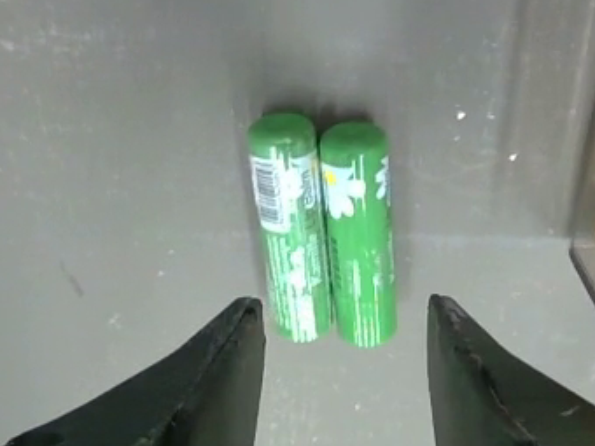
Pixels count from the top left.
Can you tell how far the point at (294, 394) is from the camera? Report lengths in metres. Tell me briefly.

The distance between the lens and the point at (294, 394) is 0.248 metres.

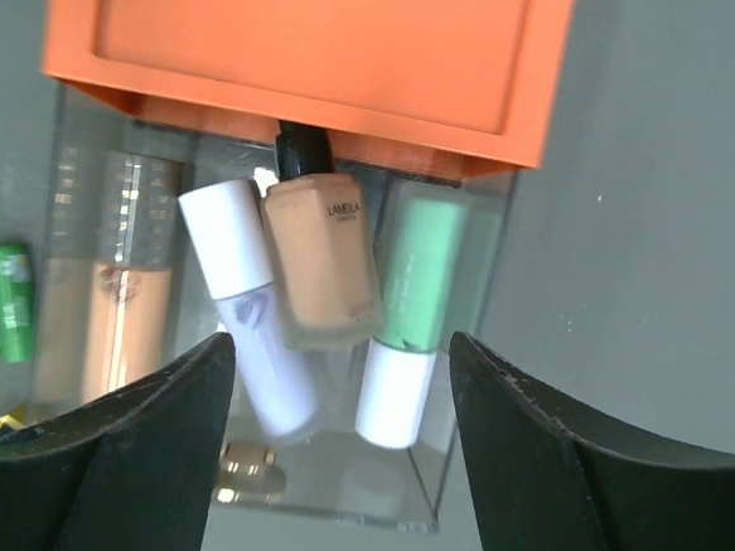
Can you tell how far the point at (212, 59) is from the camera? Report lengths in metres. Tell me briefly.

The distance between the lens and the point at (212, 59) is 0.155 metres.

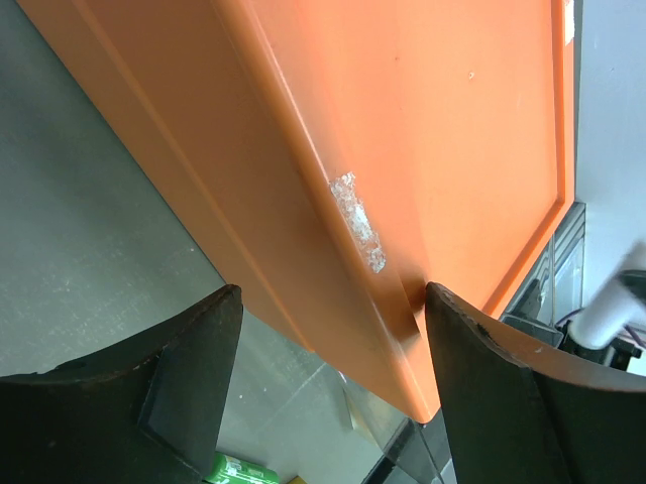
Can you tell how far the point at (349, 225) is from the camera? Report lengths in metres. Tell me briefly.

The distance between the lens and the point at (349, 225) is 0.100 metres.

